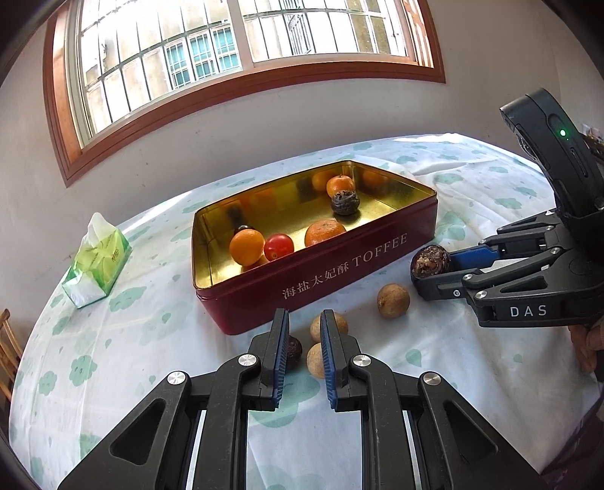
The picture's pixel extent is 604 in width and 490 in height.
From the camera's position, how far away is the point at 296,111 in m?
0.616

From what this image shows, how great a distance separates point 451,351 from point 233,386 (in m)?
0.135

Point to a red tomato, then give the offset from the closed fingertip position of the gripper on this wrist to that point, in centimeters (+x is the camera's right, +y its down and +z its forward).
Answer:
(278, 245), offset (-2.3, -4.4, 8.9)

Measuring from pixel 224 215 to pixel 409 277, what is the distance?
23.8 centimetres

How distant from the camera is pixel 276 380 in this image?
0.074m

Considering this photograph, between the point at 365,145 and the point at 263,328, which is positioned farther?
the point at 365,145

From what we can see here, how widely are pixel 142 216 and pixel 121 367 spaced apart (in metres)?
0.476

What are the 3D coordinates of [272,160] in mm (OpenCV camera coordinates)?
(-96, -299, 685)

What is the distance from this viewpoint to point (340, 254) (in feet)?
0.566

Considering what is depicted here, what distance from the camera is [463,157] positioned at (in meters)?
0.425

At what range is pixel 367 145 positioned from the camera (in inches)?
22.67

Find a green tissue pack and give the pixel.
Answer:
[98, 260]

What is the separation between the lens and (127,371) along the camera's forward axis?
14.8 cm

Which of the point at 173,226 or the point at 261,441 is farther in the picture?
the point at 173,226

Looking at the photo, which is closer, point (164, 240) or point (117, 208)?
point (164, 240)

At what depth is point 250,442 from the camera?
0.101 metres

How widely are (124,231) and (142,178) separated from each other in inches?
9.24

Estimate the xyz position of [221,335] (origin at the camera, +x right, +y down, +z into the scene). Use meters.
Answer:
(-0.067, 0.065, 0.173)

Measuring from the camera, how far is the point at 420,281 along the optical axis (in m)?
0.158

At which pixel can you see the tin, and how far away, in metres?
(339, 271), 0.181 metres
